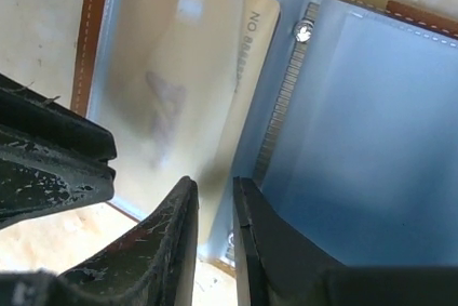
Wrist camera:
The fingertips would draw level with the gold credit card @ 192,30 after a forward move of 31 millimeters.
